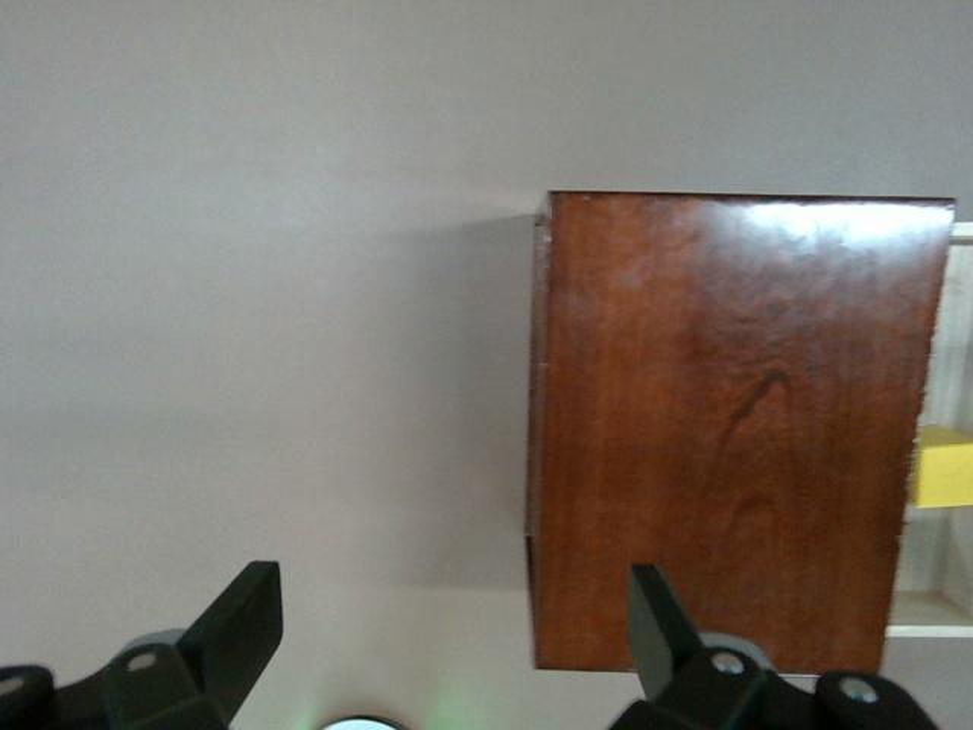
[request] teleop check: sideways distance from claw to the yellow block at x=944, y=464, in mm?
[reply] right: 349 mm
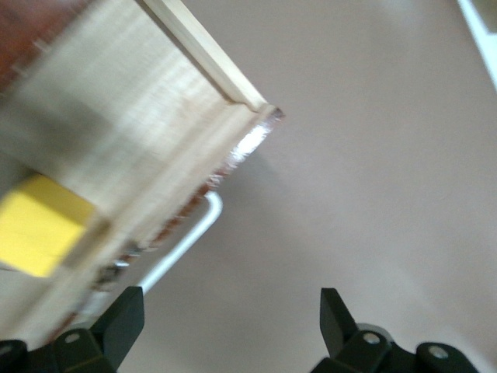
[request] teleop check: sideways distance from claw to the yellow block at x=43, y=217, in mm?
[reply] left: 131 mm
